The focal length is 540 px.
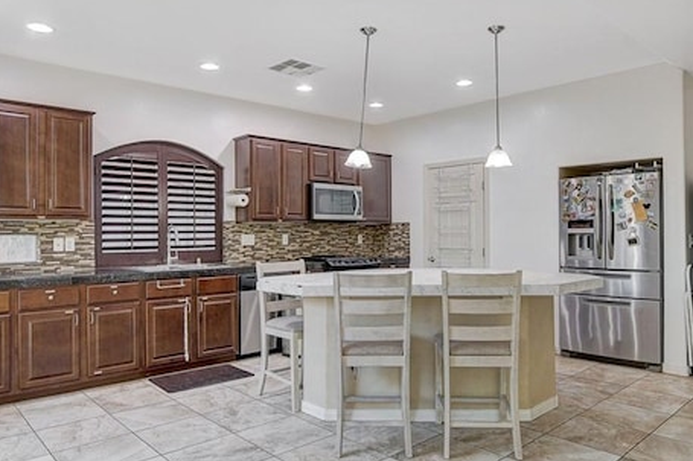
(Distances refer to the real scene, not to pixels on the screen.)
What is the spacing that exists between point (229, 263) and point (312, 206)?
3.69 ft

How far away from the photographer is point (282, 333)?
388 cm

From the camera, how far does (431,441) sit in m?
3.22

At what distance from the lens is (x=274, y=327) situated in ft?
13.1

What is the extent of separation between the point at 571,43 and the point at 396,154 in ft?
10.3

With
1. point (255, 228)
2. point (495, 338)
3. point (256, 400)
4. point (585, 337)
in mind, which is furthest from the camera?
point (255, 228)

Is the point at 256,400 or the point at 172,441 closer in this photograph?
the point at 172,441

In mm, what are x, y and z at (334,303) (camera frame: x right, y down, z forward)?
(-71, 441, 3269)

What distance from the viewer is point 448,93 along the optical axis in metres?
5.62

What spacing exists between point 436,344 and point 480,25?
2.23 meters

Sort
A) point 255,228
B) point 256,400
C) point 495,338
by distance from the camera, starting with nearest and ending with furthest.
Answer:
1. point 495,338
2. point 256,400
3. point 255,228

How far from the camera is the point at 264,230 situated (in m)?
6.12

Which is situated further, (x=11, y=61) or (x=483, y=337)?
(x=11, y=61)

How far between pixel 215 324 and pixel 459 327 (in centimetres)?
285

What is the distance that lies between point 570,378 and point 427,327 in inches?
71.6

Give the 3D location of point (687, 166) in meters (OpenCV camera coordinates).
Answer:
(2.95, -0.55, 4.58)

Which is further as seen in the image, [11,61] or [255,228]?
[255,228]

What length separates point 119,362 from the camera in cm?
453

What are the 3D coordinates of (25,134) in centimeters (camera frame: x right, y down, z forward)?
(-250, -75, 430)

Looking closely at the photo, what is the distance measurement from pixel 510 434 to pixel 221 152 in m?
3.98

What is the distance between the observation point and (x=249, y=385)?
4.43 m

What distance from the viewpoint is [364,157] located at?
4.10 meters

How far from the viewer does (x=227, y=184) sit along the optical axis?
581 cm
